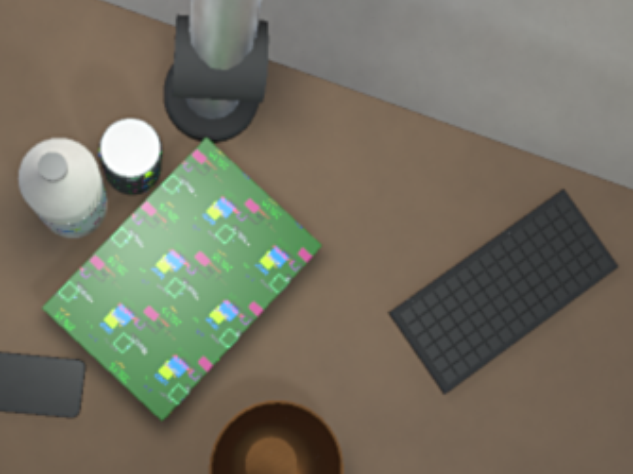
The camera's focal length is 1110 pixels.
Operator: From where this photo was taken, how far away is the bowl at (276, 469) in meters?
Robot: about 1.46 m
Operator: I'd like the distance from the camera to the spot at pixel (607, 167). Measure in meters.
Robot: about 2.27 m
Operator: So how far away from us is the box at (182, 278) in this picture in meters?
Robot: about 1.41 m
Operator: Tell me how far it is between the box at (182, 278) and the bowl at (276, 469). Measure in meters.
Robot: about 0.28 m
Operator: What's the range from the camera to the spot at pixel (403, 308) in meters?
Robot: about 1.49 m
